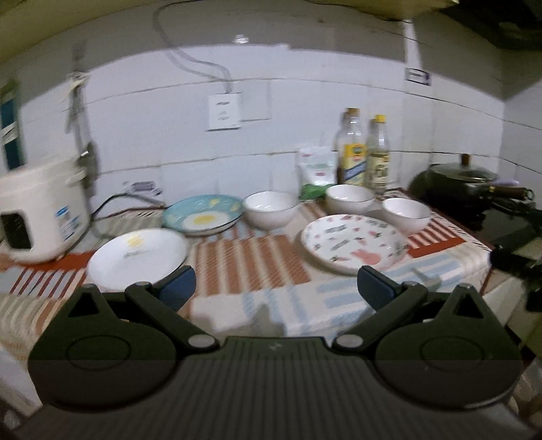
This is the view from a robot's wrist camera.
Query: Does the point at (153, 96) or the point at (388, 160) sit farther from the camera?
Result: the point at (388, 160)
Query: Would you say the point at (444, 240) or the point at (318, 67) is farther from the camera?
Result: the point at (318, 67)
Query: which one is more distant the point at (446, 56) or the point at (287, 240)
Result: the point at (446, 56)
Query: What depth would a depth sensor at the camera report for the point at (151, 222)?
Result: 58.1 cm
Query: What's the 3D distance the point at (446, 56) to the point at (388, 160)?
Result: 54.6 cm
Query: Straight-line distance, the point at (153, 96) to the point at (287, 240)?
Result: 48.8 cm
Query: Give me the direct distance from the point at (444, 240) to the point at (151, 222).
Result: 70.3 cm
